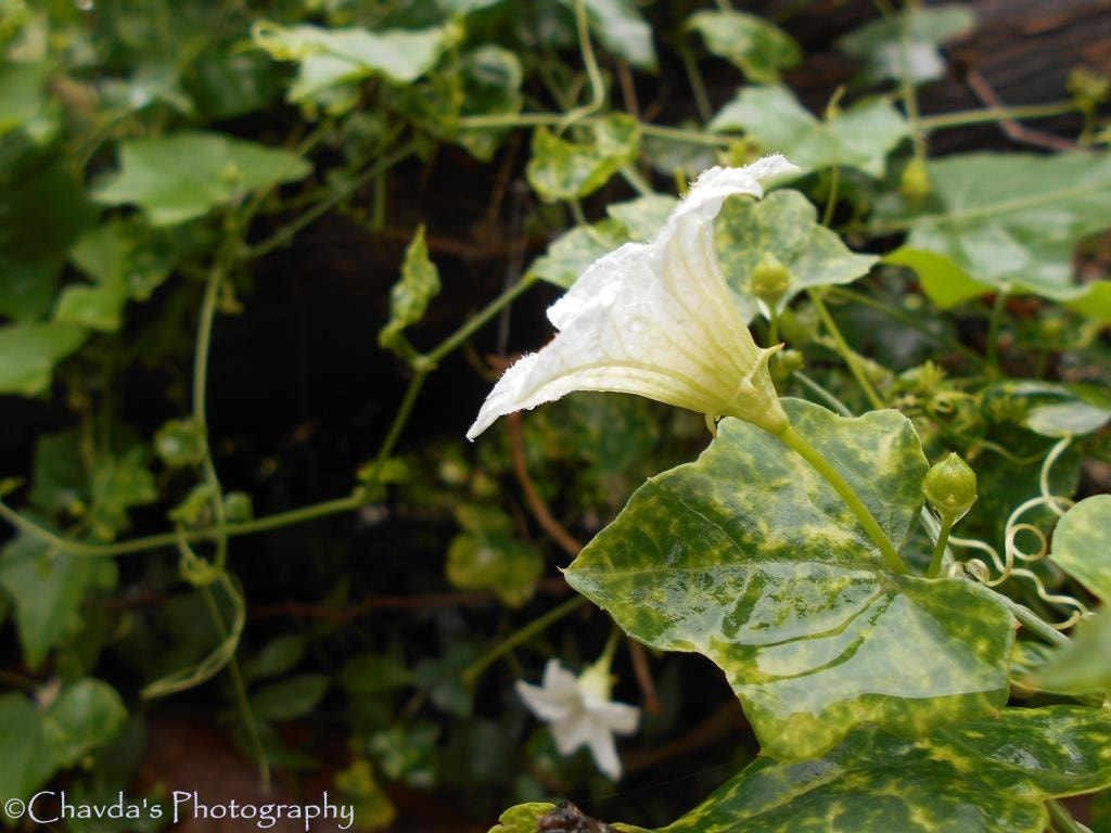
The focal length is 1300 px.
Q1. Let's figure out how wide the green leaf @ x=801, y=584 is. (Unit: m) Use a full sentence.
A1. The green leaf @ x=801, y=584 is approximately 0.047 metres in width.

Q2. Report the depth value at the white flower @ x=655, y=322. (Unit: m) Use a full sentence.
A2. The camera is separated from the white flower @ x=655, y=322 by 0.143 metres.

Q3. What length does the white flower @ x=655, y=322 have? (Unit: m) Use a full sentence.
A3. Along its longest axis, the white flower @ x=655, y=322 measures 0.047 metres.

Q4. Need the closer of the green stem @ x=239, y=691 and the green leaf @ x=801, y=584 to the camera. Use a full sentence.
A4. The nearer to the camera, of the green stem @ x=239, y=691 and the green leaf @ x=801, y=584, is the green leaf.

